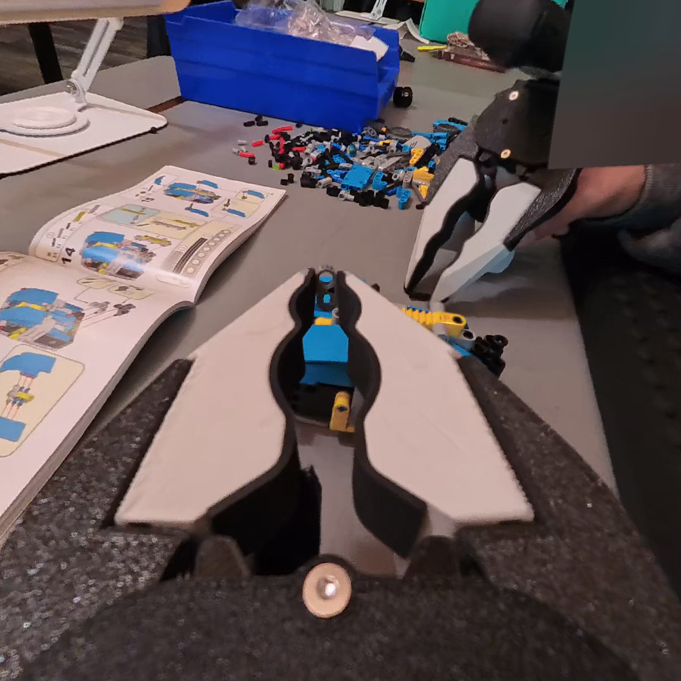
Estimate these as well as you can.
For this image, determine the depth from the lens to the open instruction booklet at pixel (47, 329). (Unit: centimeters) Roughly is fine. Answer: 23
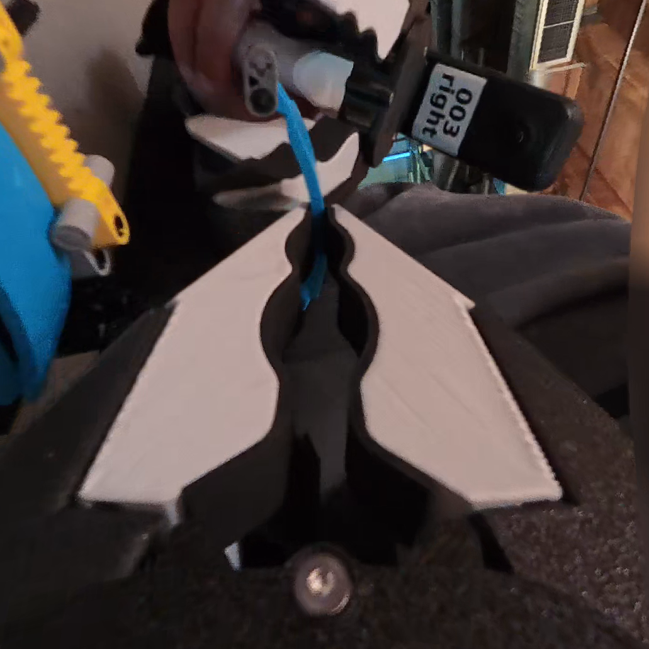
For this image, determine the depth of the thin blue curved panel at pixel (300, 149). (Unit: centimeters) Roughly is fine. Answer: 13
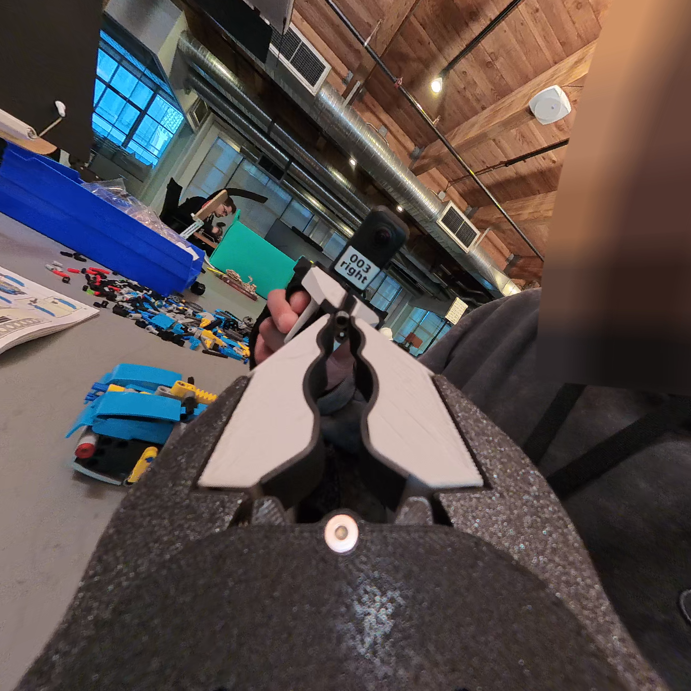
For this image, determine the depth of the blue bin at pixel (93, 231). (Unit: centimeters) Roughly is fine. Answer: 49
